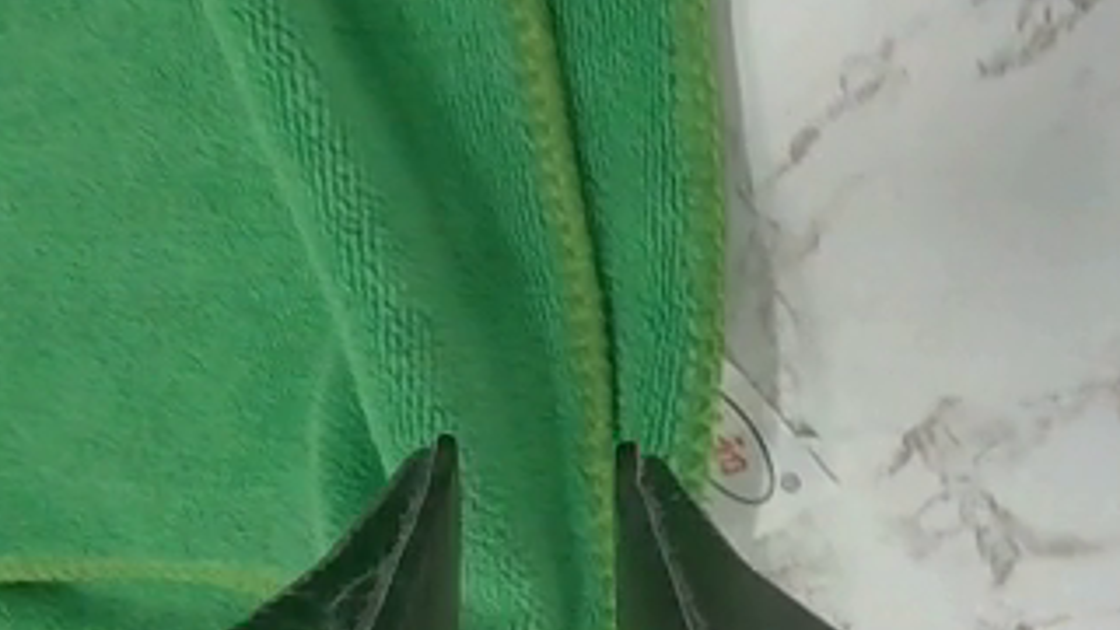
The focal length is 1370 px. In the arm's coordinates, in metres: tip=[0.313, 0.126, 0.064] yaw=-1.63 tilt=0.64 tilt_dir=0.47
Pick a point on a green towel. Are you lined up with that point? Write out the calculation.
Green towel: pixel (78, 47)
Spot straight below the gripper: (646, 349)
Gap right in the image ≈ -0.090 m
Gap up in the image ≈ 0.038 m
Image right, in the arm's axes = (cos(yaw), sin(yaw)) = (cos(-1.63), sin(-1.63)) = (-0.059, -0.998)
Image up, in the arm's axes = (-sin(yaw), cos(yaw)) = (0.998, -0.059)
Move = gap right × image right + gap up × image up = -0.090 × (-0.059, -0.998) + 0.038 × (0.998, -0.059) = (0.043, 0.088) m
New position = tip + move = (0.313, 0.126) + (0.043, 0.088) = (0.356, 0.214) m
Distance to move = √(0.043² + 0.088²) = 0.098 m
Lined up (within 0.02 m)? 0.098 ≥ 0.02, so no
